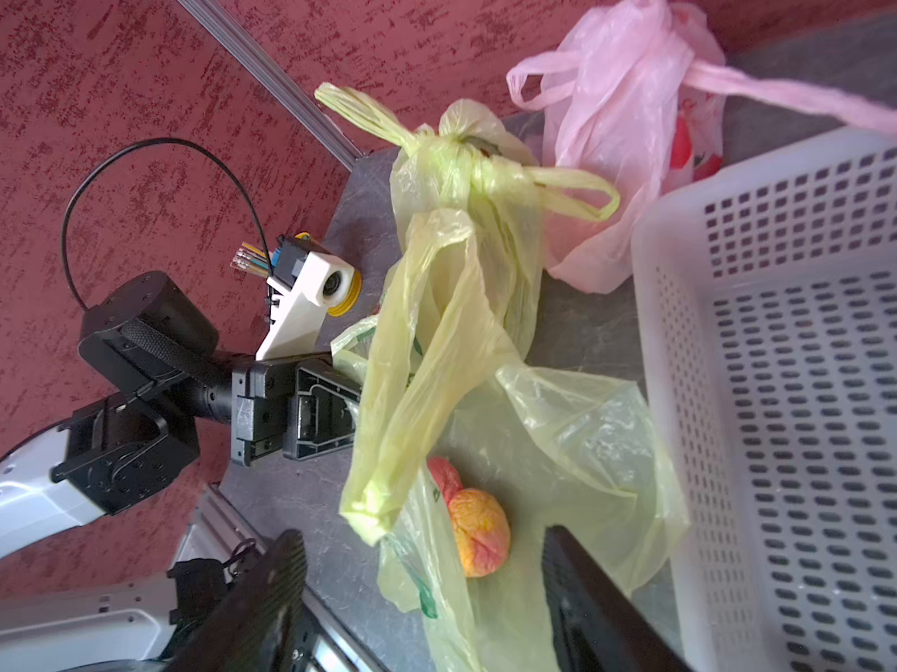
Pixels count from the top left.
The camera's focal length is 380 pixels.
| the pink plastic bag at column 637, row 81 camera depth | 29 centimetres |
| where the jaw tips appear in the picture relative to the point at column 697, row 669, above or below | above |
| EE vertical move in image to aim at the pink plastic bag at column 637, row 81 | up |
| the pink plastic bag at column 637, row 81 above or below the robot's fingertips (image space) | above |
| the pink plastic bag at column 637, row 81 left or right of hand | right |
